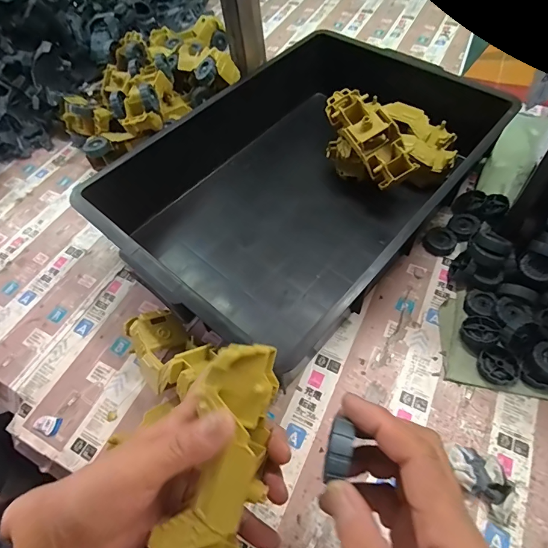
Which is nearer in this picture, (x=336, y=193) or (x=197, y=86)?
(x=336, y=193)

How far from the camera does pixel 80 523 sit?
21.5cm

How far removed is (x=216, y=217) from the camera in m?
0.538

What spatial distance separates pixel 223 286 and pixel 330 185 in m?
0.233

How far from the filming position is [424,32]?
794 mm

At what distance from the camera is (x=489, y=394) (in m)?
0.385

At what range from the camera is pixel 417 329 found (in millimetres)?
431

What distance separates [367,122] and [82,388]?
1.575ft

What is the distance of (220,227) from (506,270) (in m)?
0.363

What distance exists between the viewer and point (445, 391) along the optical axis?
0.393 m

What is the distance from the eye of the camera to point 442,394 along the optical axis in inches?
15.41

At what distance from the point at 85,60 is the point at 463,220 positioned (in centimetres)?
85.7

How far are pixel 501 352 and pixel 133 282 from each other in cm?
44.3

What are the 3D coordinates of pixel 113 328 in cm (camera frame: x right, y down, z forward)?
(-19.7, 6.7, 45.7)

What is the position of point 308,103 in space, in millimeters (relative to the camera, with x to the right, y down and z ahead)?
(63, -308, 674)

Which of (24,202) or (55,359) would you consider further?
(24,202)

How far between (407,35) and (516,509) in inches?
33.80

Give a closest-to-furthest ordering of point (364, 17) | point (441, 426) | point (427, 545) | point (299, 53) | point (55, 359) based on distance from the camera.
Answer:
point (427, 545) < point (441, 426) < point (55, 359) < point (299, 53) < point (364, 17)

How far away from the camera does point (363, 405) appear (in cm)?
22.3

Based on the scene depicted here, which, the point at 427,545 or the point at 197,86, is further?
the point at 197,86

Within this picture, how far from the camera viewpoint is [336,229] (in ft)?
1.699

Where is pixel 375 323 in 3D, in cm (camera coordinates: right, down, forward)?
(11.9, 5.8, 43.8)

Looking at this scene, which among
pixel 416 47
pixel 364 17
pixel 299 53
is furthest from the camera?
pixel 364 17
